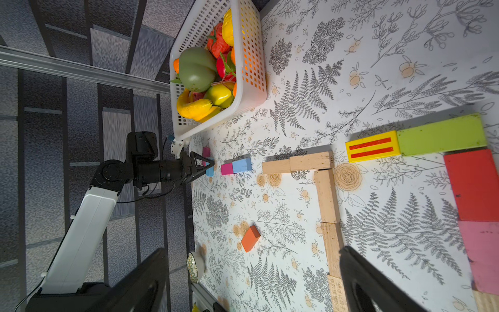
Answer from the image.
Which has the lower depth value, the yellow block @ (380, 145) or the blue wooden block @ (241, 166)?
The yellow block.
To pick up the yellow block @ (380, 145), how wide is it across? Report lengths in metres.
~0.027 m.
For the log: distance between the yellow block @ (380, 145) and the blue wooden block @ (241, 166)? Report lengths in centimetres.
~28.7 cm.
